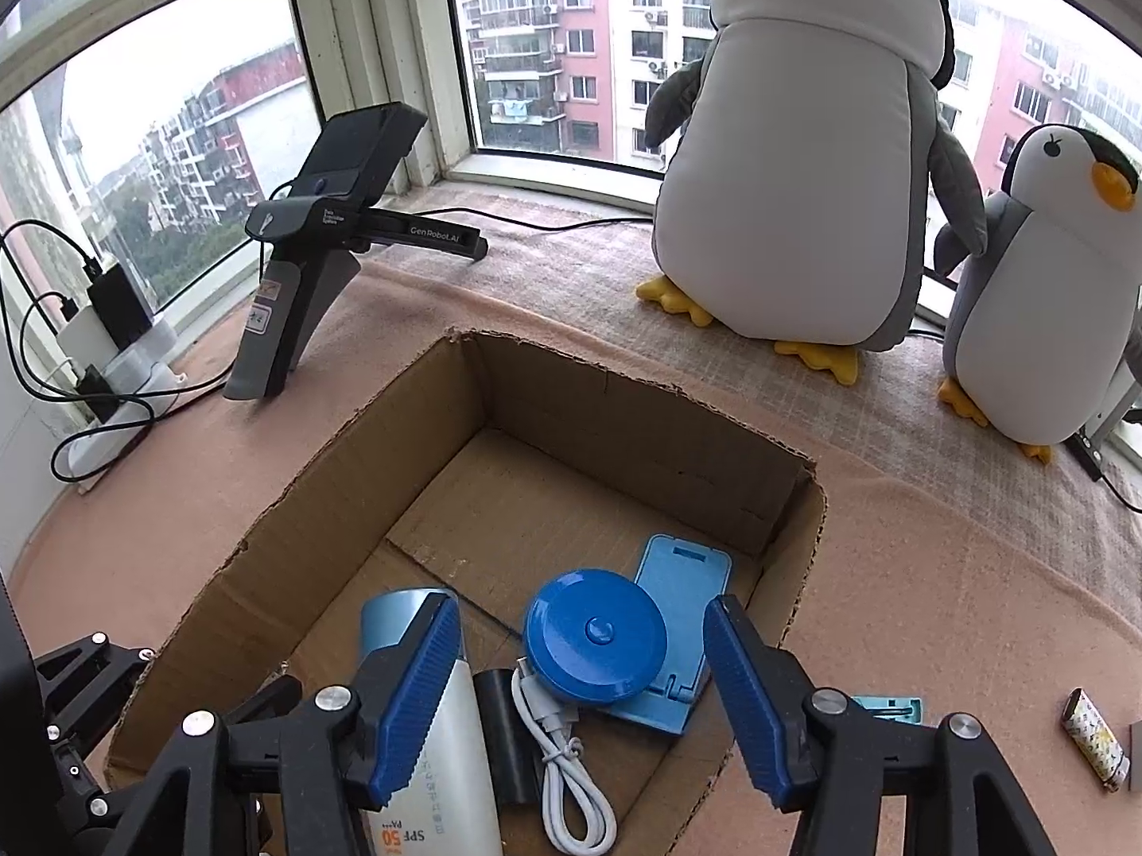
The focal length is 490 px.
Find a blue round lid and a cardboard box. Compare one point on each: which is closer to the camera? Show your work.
Blue round lid: pixel (592, 628), depth ≈ 16.4 cm
Cardboard box: pixel (508, 463), depth ≈ 23.5 cm
Depths: 16.4 < 23.5
Answer: blue round lid
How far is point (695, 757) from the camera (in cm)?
12.8
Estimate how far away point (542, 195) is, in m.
0.422
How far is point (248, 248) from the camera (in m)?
0.383
